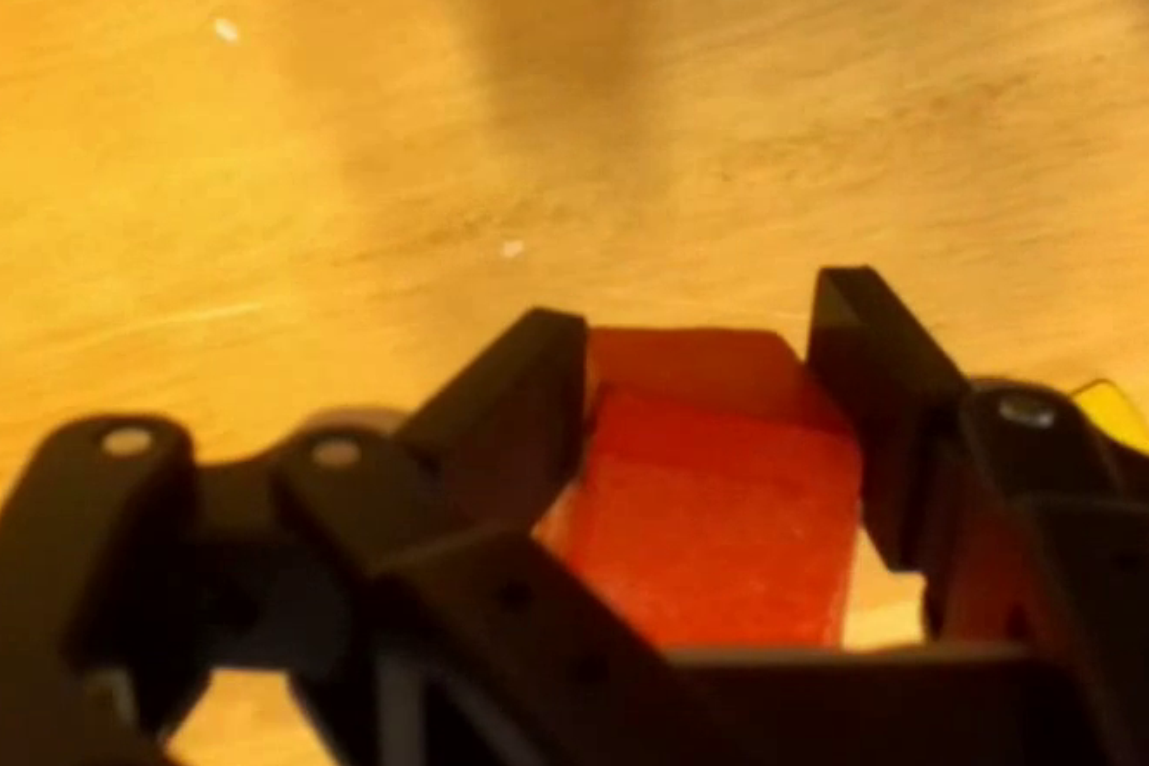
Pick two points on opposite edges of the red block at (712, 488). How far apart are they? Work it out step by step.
Real size ≈ 3.2 cm
Edge pixels: (573, 485), (860, 493)
Size in the image = √((860 - 573)² + (493 - 485)²) = 287 px
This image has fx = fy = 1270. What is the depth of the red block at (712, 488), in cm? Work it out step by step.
Distance = focal length × real size / size in the image = 1270 × 3.2 / 287 = 14.2 cm
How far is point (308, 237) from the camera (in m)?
0.269
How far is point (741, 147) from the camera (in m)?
0.256
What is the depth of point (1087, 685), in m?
0.082
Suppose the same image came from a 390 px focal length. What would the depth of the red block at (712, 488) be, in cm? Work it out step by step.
Distance = focal length × real size / size in the image = 390 × 3.2 / 287 = 4.3 cm
